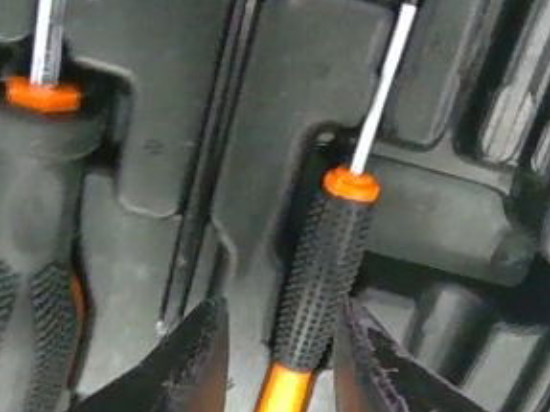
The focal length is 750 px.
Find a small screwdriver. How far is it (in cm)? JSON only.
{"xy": [328, 253], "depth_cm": 15.4}
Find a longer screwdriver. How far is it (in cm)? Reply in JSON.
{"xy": [10, 301], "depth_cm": 15.3}
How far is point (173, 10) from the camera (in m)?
0.136
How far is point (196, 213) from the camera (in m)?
0.153
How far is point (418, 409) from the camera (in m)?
0.089
